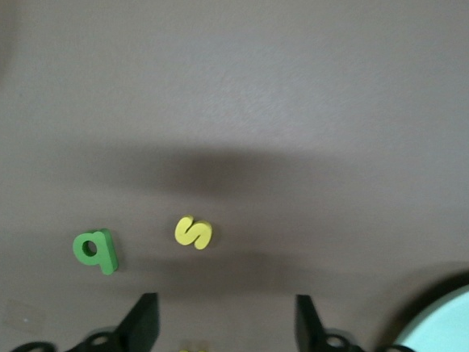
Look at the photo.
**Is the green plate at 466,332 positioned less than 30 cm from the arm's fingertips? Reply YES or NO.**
YES

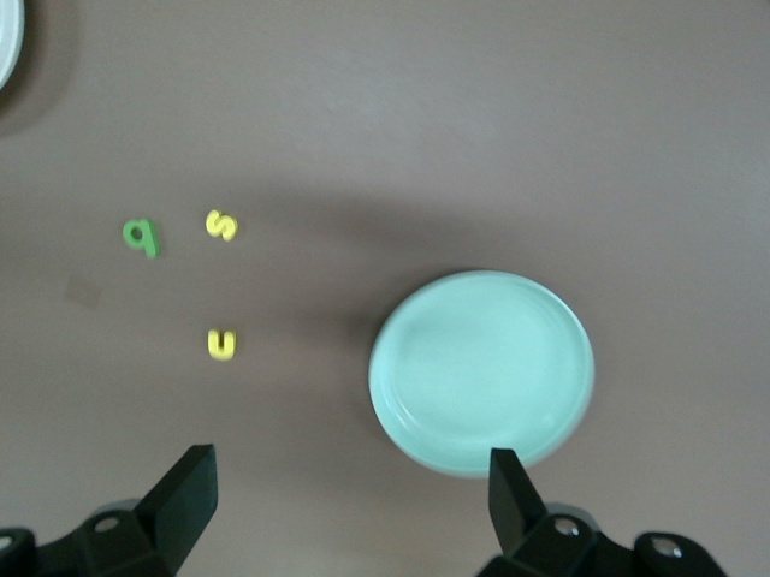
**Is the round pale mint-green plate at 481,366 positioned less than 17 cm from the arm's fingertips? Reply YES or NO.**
NO

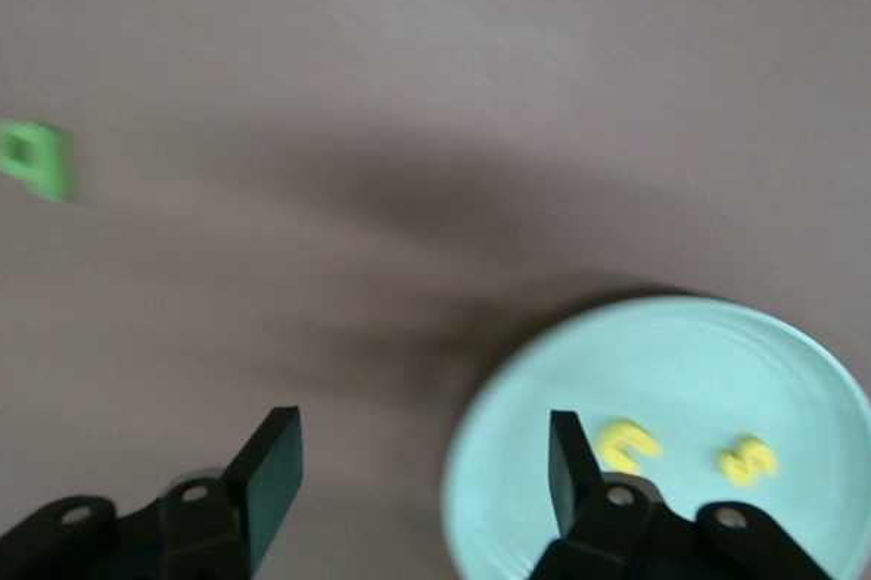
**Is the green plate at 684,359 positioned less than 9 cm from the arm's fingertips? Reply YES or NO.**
NO

